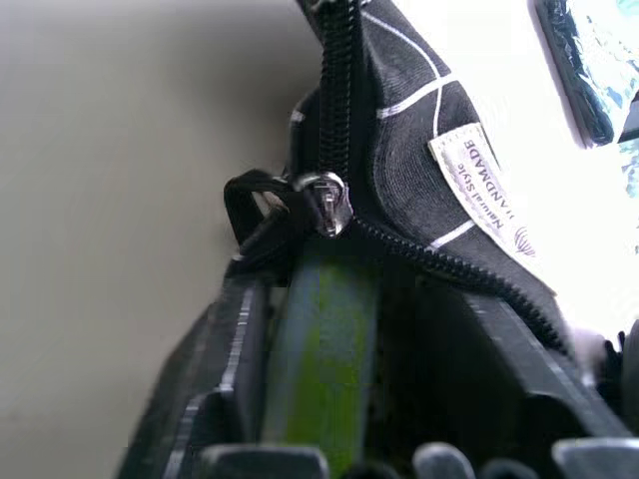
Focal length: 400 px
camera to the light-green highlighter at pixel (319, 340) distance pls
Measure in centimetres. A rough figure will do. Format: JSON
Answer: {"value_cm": 7}
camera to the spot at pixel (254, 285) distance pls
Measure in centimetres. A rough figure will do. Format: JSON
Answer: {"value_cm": 8}
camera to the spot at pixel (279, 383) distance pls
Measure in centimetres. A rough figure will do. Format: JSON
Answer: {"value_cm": 7}
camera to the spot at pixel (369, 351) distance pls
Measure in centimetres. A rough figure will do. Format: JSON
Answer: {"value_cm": 8}
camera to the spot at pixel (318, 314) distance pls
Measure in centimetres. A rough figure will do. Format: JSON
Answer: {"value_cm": 8}
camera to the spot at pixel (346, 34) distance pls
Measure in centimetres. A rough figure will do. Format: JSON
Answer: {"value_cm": 8}
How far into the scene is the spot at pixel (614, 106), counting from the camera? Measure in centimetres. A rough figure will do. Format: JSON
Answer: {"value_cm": 42}
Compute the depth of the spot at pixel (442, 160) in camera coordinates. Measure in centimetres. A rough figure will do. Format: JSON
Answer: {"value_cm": 9}
